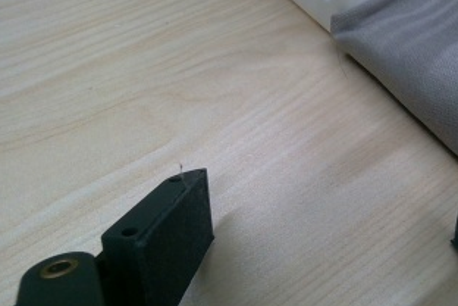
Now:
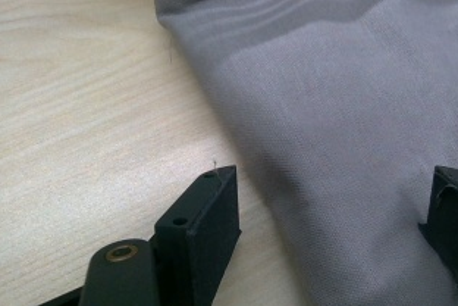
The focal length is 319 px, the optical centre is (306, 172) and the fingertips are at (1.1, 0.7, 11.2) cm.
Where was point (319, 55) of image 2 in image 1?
out of view
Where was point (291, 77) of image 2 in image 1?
out of view
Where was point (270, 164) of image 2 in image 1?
out of view
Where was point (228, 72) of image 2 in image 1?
[446, 69]
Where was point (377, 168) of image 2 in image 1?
out of view
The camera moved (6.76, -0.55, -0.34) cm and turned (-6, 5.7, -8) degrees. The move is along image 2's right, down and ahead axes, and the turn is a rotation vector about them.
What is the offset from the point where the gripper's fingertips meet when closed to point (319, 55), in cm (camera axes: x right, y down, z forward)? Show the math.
In image 1: out of view, so can't triangulate
Depth ≈ 11.5 cm
Right of the camera = (x − centre x) × depth ÷ focal length = (319 − 306) × 11.5 ÷ 319 = 0.5 cm
Down from the camera = (y − centre y) × depth ÷ focal length = (55 − 172) × 11.5 ÷ 319 = -4.2 cm
From the fingertips = (right, down, depth) − fingertips = (0.5, -4.2, 11.5) − (1.1, 0.7, 11.2) = (-0.6, -4.9, 0.3) cm
If I closed now, would that point be between the fingertips? no
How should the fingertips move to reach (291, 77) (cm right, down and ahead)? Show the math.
In image 1: out of view, so can't triangulate
Depth ≈ 10.8 cm
Right of the camera = (x − centre x) × depth ÷ focal length = (291 − 306) × 10.8 ÷ 319 = -0.5 cm
Down from the camera = (y − centre y) × depth ÷ focal length = (77 − 172) × 10.8 ÷ 319 = -3.2 cm
From the fingertips = (right, down, depth) − fingertips = (-0.5, -3.2, 10.8) − (1.1, 0.7, 11.2) = (-1.6, -3.9, -0.4) cm
If I closed now, would that point be between the fingertips? no
